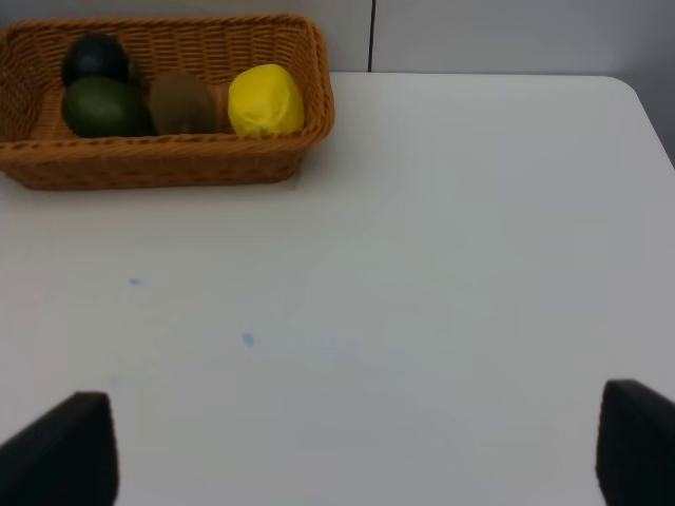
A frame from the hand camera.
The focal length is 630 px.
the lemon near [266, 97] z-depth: 46 cm
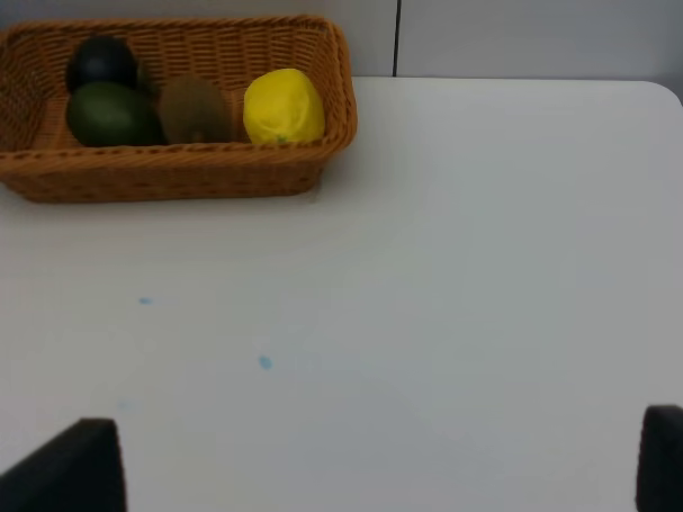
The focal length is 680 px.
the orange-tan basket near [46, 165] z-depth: 42 cm
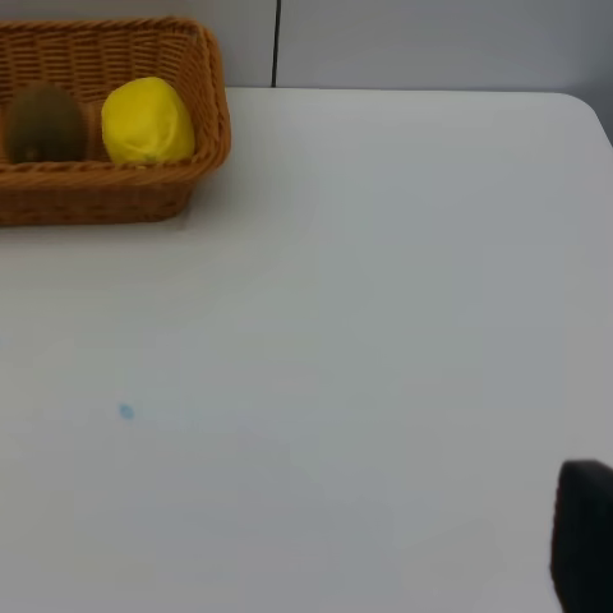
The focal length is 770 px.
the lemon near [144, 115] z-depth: 47 cm
